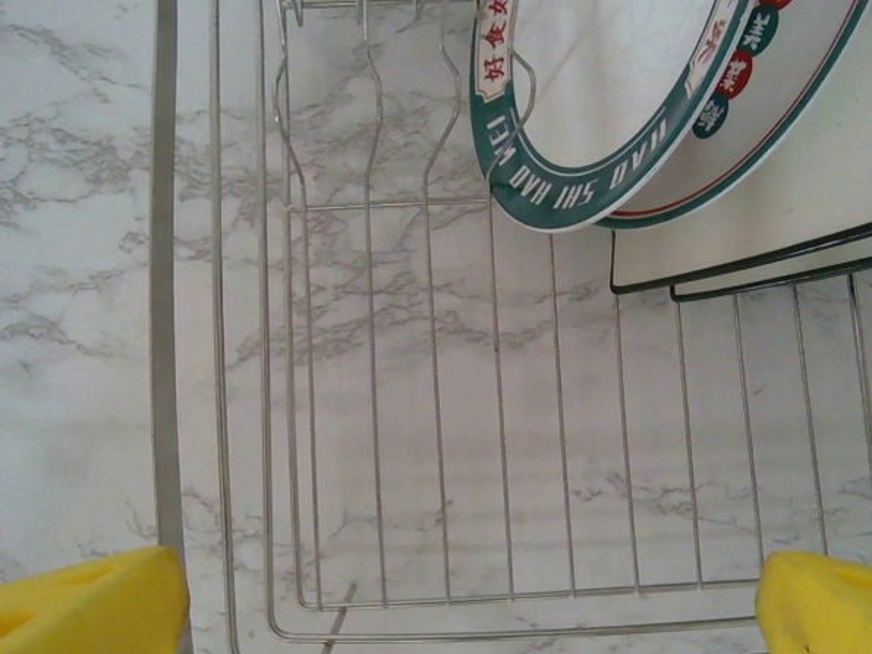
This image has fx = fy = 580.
gripper needs to line up with the dish rack at column 584, row 604 — move left or right?
a) left
b) right
Answer:
b
Is the Euclidean distance from the gripper fingertips to the round plate at column 594, row 138 greater than 150 millimeters?
a) No
b) Yes
Answer:
b
Looking at the frame, which way is the dish rack at column 584, row 604 from the round plate at column 594, row 138, up or down?
a) up
b) down
Answer:
b
Assess: does a 300 millimeters forward motion of the gripper take the fingertips past the dish rack at column 584, row 604?
a) Yes
b) No
Answer:
a
